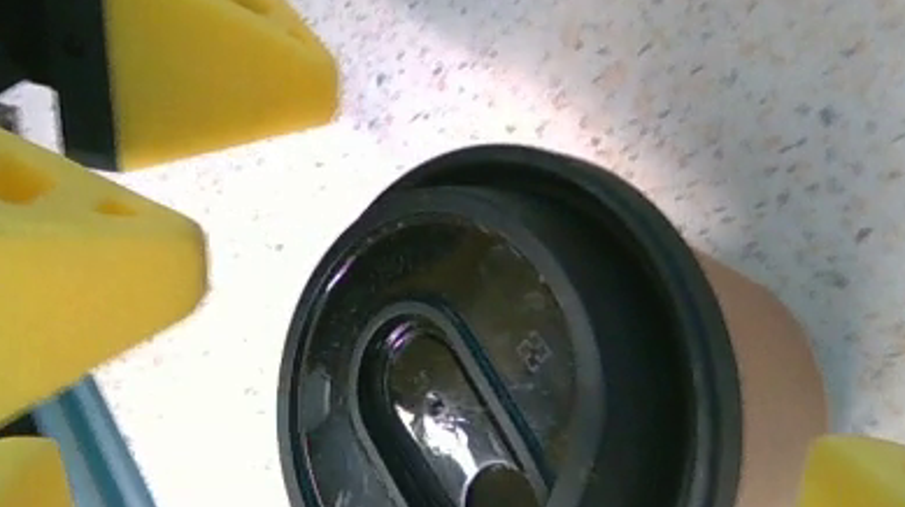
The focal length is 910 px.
Input: is it lined up with the black lid near <510, 389> within 1.3 centimetres or not
(Y/N)
Output: N.
